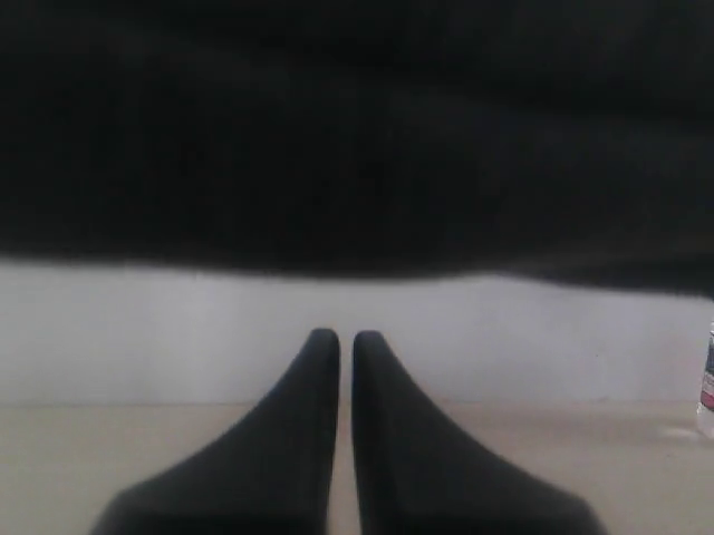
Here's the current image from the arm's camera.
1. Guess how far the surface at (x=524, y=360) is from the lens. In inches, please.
28.7
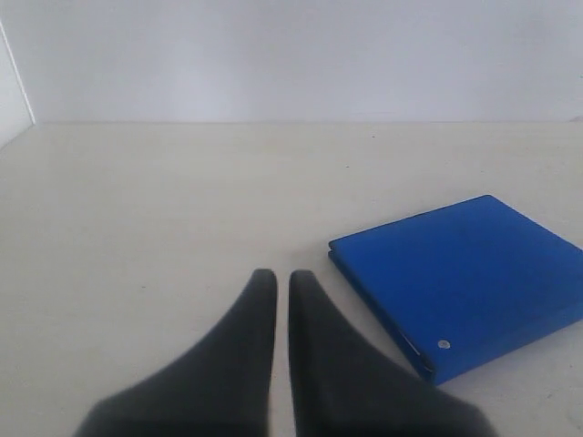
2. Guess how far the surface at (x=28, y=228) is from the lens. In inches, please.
18.6
